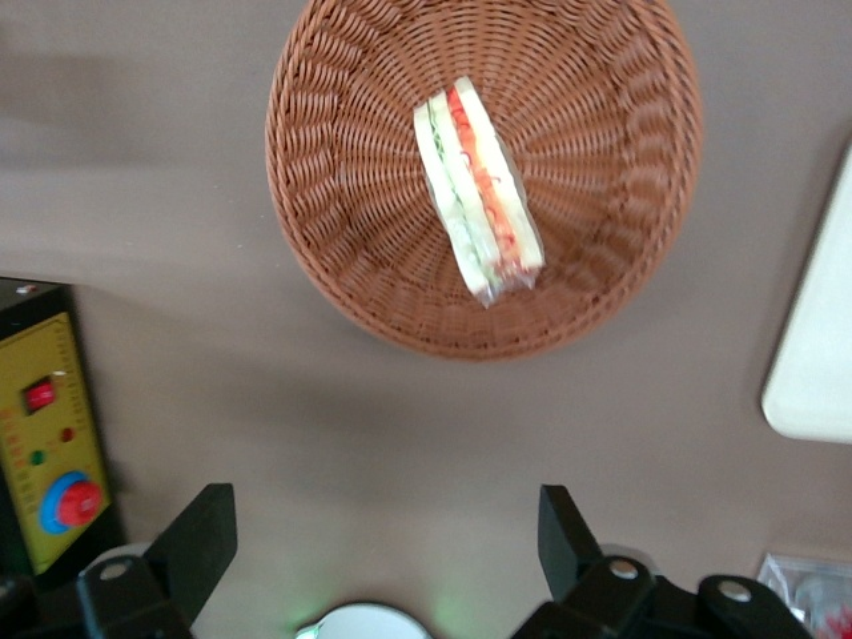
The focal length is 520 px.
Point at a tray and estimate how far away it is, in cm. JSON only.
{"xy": [815, 360], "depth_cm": 42.7}
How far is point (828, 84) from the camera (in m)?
0.355
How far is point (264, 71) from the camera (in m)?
0.393
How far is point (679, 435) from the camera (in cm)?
47.1
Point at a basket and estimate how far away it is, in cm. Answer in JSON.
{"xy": [360, 200], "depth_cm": 41.1}
